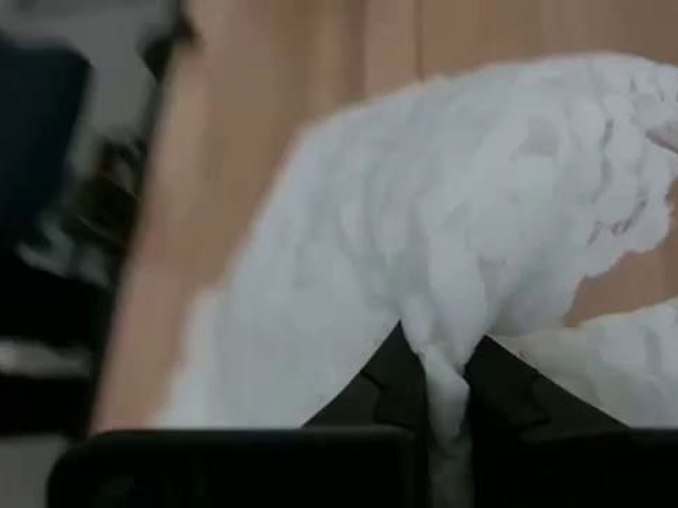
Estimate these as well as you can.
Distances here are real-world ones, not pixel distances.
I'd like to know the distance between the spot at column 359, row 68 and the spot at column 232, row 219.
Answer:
about 15.6 centimetres
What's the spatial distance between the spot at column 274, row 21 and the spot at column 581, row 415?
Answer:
about 42.9 centimetres
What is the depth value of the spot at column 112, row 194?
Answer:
about 36.4 centimetres
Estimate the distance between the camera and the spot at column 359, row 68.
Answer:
about 36.3 centimetres
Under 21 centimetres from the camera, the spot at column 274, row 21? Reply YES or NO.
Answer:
NO
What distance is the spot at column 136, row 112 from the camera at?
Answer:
about 41.9 centimetres
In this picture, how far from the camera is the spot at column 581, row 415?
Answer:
about 5.7 centimetres
